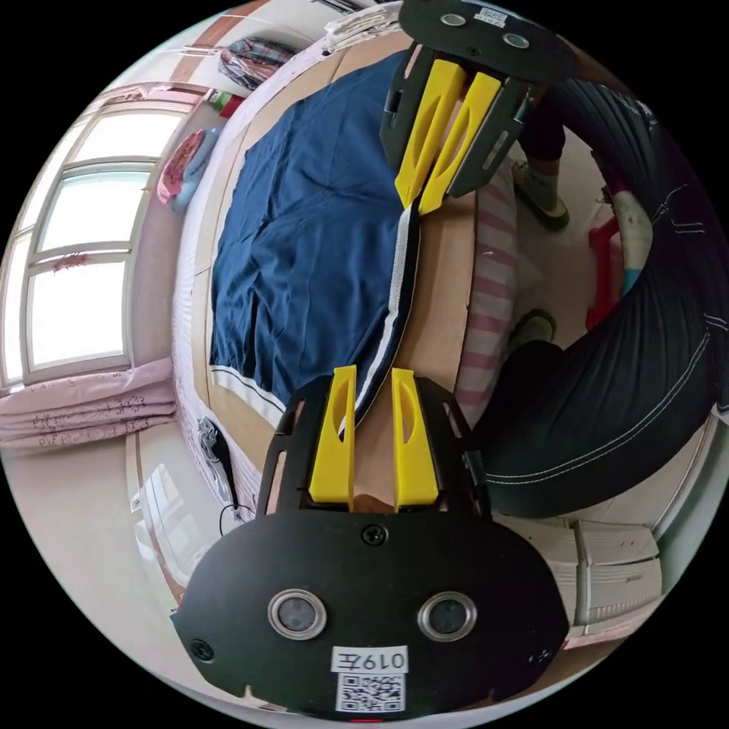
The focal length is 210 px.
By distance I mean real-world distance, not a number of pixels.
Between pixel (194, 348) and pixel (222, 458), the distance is 0.875m.
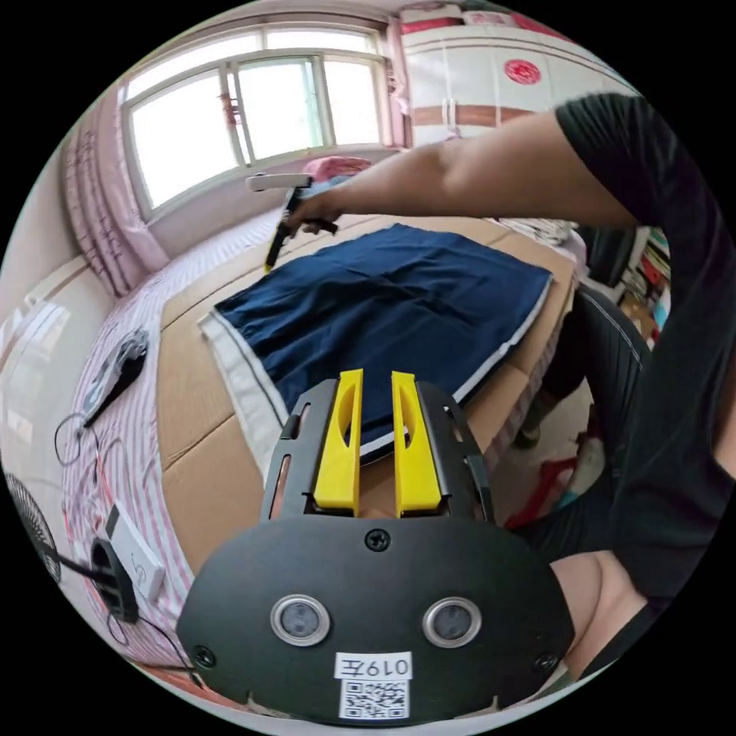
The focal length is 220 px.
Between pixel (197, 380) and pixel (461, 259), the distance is 1.109m.
